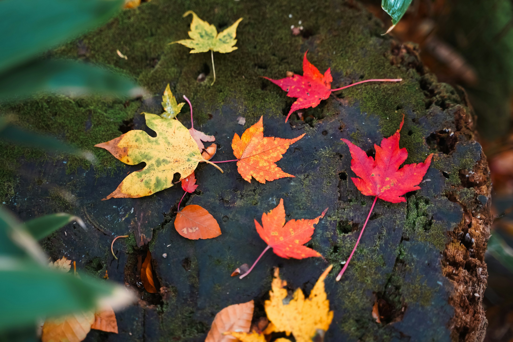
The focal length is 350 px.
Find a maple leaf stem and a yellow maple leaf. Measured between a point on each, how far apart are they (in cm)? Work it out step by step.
Maple leaf stem: at (357, 242), depth ≈ 24.0 cm
Yellow maple leaf: at (155, 157), depth ≈ 24.9 cm
Offset across the image ≈ 15.1 cm
Depth offset = 24.9 - 24.0 = 0.9 cm
Straight-line distance = √(offset across the image² + depth offset²) = √(15.1² + 0.9²) = 15.1 cm
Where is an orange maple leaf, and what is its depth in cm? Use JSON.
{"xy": [286, 234], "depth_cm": 23.3}
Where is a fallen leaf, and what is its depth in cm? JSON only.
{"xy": [384, 175], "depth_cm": 24.2}
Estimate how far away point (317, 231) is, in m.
0.24
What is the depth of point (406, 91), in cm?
28.1
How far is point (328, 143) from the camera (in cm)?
26.5
